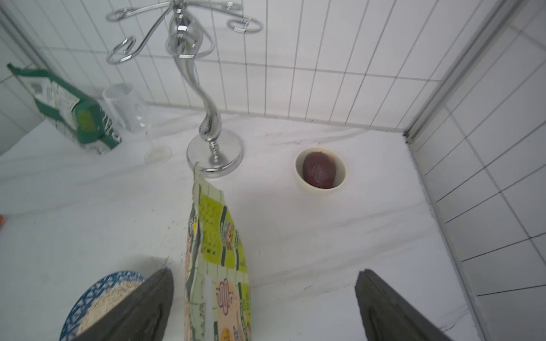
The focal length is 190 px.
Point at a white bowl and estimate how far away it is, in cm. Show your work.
Location: (308, 187)
Opposite edges: (295, 171), (347, 171)
Span in pixels = 347 - 295 = 52 px
Real span: about 11.1 cm
Depth = focal length * real span / span in pixels = 190 * 11.1 / 52 = 40.6 cm
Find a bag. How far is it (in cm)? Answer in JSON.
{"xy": [72, 111], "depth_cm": 43.0}
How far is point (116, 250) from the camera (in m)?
0.37
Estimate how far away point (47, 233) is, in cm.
38.9
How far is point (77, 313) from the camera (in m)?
0.27
